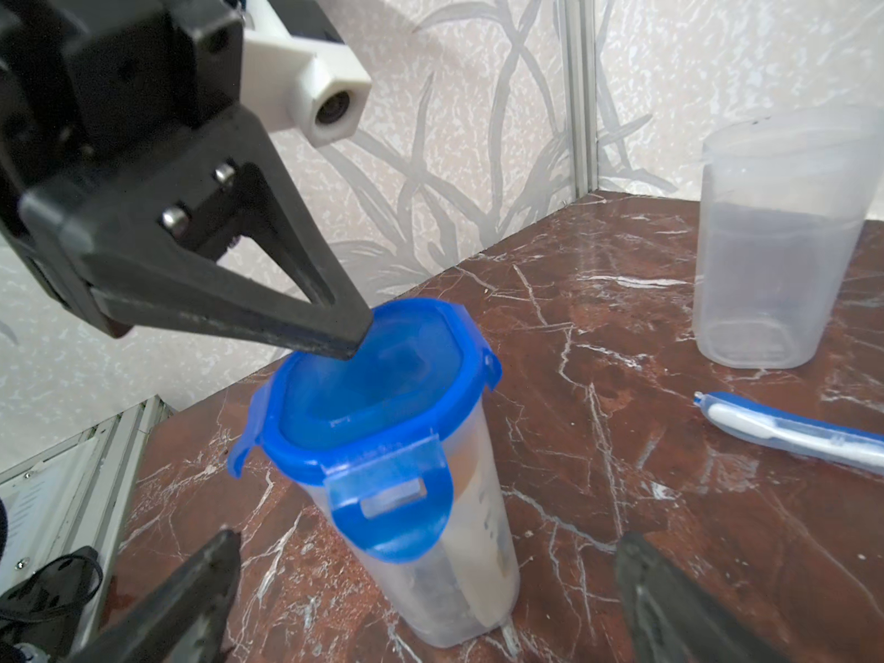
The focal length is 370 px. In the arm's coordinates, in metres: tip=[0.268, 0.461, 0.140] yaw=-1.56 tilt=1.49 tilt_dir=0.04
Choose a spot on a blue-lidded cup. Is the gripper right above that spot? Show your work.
Blue-lidded cup: pixel (393, 459)
Where the gripper would land: (431, 556)
Offset right in the picture ≈ -0.005 m
Offset up in the picture ≈ 0.015 m
Picture right, in the arm's axes = (cos(yaw), sin(yaw)) = (cos(-1.56), sin(-1.56)) = (0.011, -1.000)
Picture up, in the arm's axes = (-sin(yaw), cos(yaw)) = (1.000, 0.011)
Move = offset right × picture right + offset up × picture up = -0.005 × (0.011, -1.000) + 0.015 × (1.000, 0.011) = (0.015, 0.005) m
New position = tip + move = (0.268, 0.461) + (0.015, 0.005) = (0.283, 0.466) m
Length of the move = √(0.015² + 0.005²) = 0.016 m
Lined up (within 0.02 m)? 0.016 < 0.02, so yes
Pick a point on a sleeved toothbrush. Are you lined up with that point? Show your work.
Sleeved toothbrush: pixel (824, 448)
Where the gripper would land: (431, 556)
Offset right in the picture ≈ 0.186 m
Offset up in the picture ≈ 0.086 m
Picture right, in the arm's axes = (cos(yaw), sin(yaw)) = (cos(-1.56), sin(-1.56)) = (0.011, -1.000)
Picture up, in the arm's axes = (-sin(yaw), cos(yaw)) = (1.000, 0.011)
Move = offset right × picture right + offset up × picture up = 0.186 × (0.011, -1.000) + 0.086 × (1.000, 0.011) = (0.088, -0.185) m
New position = tip + move = (0.268, 0.461) + (0.088, -0.185) = (0.356, 0.276) m
Length of the move = √(0.088² + (-0.185)²) = 0.205 m
Lined up (within 0.02 m)? 0.205 ≥ 0.02, so no
